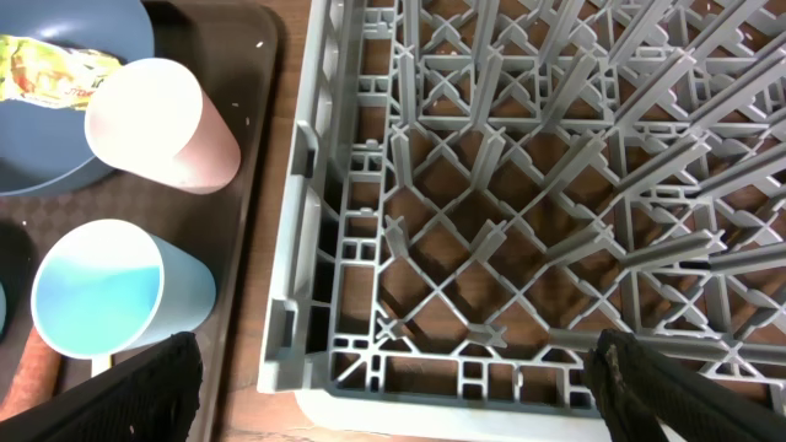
[request] From the camera's perspective on the wrist, up or down to point at the white-pink cup? Reply in plain English.
[reply] Up.
[request] Q: lateral offset of the white-pink cup from the end effector's fingertips. Reply in plain English.
[reply] 15.9 cm left, roughly.
[request] What forward advance puts the fingertips level with the white-pink cup? Reply in plain English.
[reply] About 19.7 cm, forward only.
